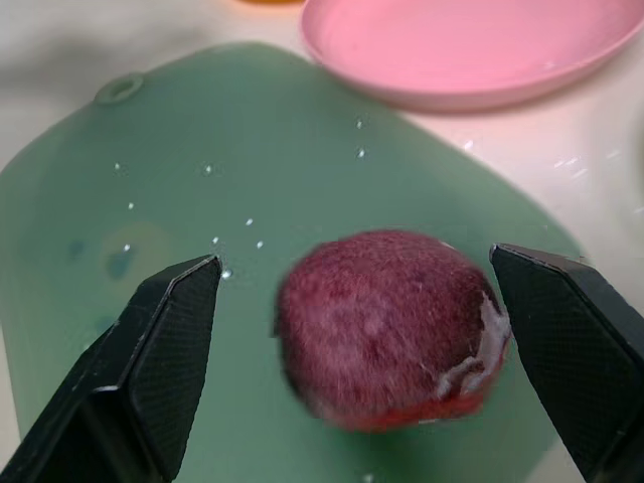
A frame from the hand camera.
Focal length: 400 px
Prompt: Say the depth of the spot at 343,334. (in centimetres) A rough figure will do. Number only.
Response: 9

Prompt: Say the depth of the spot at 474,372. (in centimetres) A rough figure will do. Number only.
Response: 9

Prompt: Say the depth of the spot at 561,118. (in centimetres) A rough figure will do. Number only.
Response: 19

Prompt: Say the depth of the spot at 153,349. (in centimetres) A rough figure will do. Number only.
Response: 6

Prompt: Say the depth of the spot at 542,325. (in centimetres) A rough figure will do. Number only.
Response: 8

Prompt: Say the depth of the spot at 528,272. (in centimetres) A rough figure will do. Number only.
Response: 8

